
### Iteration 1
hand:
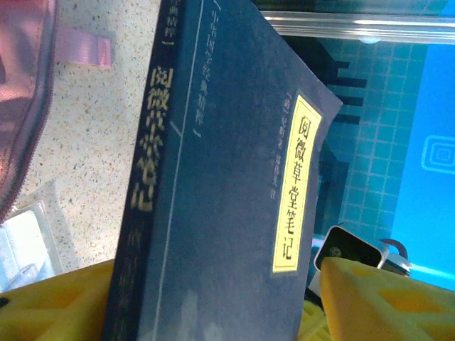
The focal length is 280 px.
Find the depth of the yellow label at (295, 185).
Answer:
125 mm

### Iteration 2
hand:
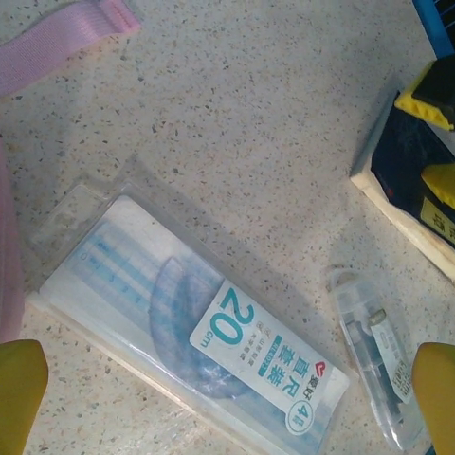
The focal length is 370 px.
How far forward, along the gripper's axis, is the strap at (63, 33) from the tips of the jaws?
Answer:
192 mm
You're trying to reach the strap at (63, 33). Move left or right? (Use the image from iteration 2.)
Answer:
left

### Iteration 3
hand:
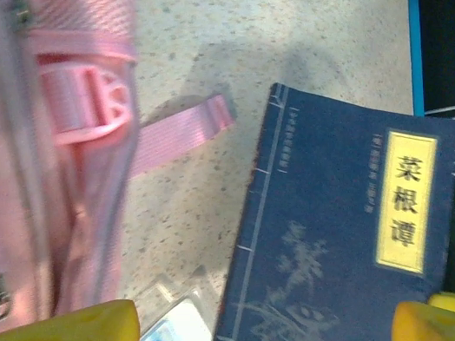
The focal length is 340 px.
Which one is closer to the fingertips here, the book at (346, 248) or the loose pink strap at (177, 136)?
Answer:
the book
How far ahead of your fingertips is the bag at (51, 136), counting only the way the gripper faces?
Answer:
68 mm

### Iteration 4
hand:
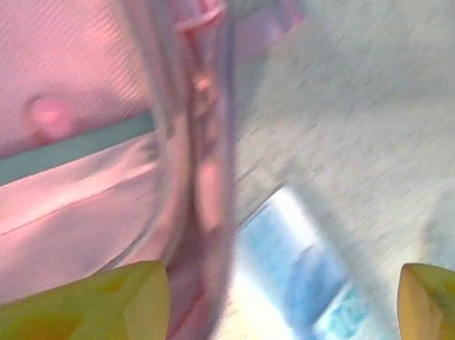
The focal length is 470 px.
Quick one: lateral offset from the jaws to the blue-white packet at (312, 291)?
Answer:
21 mm right
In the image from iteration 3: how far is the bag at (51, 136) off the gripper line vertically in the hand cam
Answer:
31 mm up
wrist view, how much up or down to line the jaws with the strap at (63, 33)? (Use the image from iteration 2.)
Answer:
77 mm up
